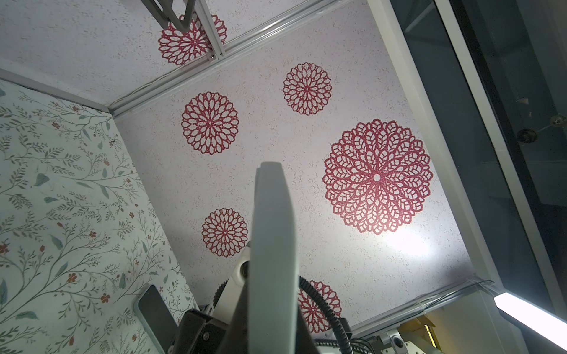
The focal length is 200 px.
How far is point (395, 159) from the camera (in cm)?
70.4
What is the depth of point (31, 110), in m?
0.414
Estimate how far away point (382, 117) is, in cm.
69.7
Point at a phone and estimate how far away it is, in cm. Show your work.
Location: (150, 309)
Edge pixels: (143, 326), (169, 311)
Span in the image = √((169 - 143)² + (326 - 311)²) = 30 px
Physical span ≈ 7.0 cm
Depth = focal length · physical span / span in the image = 200 · 7.0 / 30 = 46.7 cm
